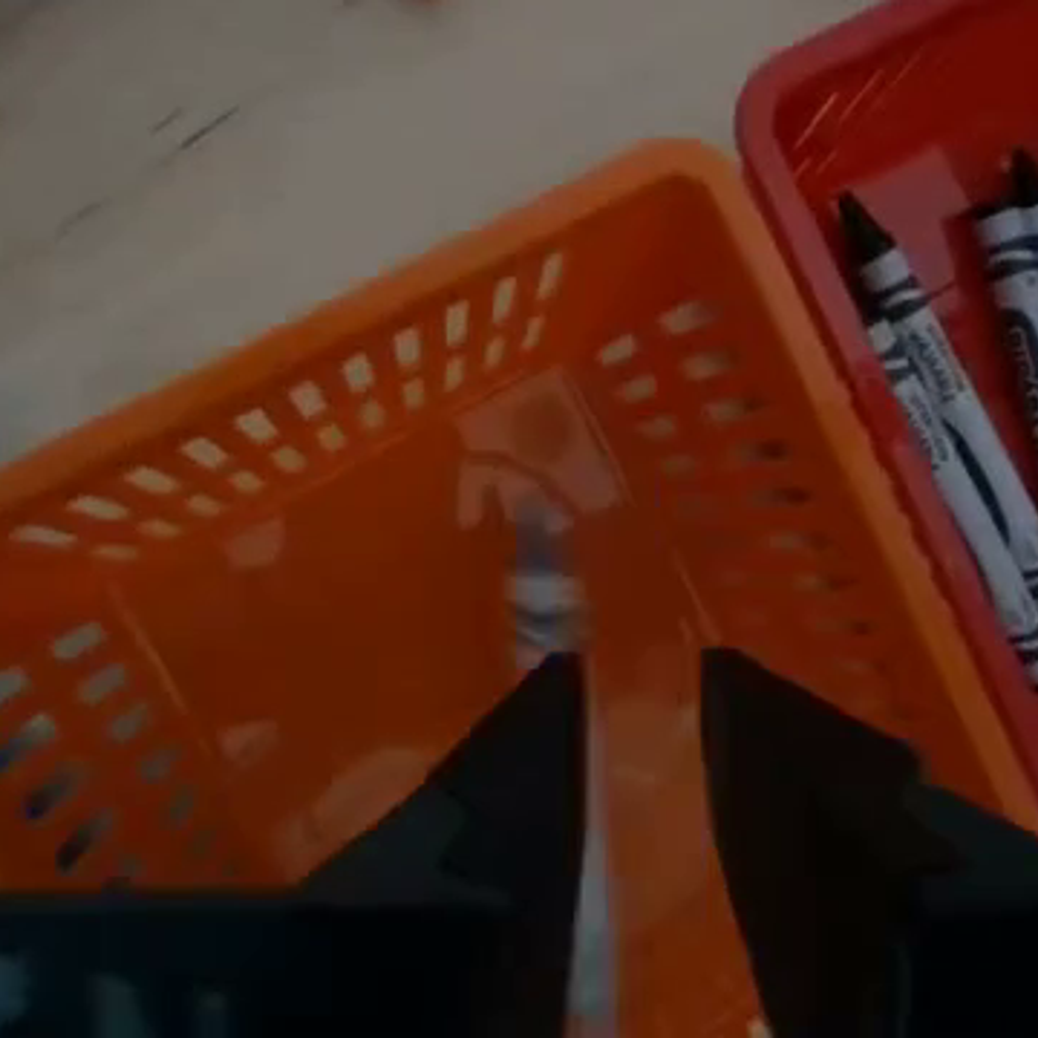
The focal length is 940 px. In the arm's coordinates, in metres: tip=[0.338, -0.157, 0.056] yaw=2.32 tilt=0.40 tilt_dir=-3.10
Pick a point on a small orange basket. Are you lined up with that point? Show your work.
Small orange basket: pixel (217, 609)
Going straight down, the gripper lands at: (539, 621)
Gap right in the image ≈ -0.054 m
Gap up in the image ≈ 0.004 m
Image right, in the arm's axes = (cos(yaw), sin(yaw)) = (cos(2.32), sin(2.32)) = (-0.681, 0.732)
Image up, in the arm's axes = (-sin(yaw), cos(yaw)) = (-0.732, -0.681)
Move = gap right × image right + gap up × image up = -0.054 × (-0.681, 0.732) + 0.004 × (-0.732, -0.681) = (0.034, -0.042) m
Goal = tip + move = (0.338, -0.157) + (0.034, -0.042) = (0.372, -0.199) m
Length of the move = √(0.034² + (-0.042)²) = 0.054 m
Lined up (within 0.02 m)? 0.054 ≥ 0.02, so no
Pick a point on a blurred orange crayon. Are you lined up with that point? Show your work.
Blurred orange crayon: pixel (552, 578)
Going straight down, the gripper lands at: (539, 621)
Gap right in the image ≈ 0.003 m
Gap up in the image ≈ 0.007 m
Image right, in the arm's axes = (cos(yaw), sin(yaw)) = (cos(2.32), sin(2.32)) = (-0.681, 0.732)
Image up, in the arm's axes = (-sin(yaw), cos(yaw)) = (-0.732, -0.681)
Move = gap right × image right + gap up × image up = 0.003 × (-0.681, 0.732) + 0.007 × (-0.732, -0.681) = (-0.007, -0.003) m
Goal = tip + move = (0.338, -0.157) + (-0.007, -0.003) = (0.331, -0.160) m
Length of the move = √((-0.007)² + (-0.003)²) = 0.008 m
Lined up (within 0.02 m)? 0.008 < 0.02, so yes
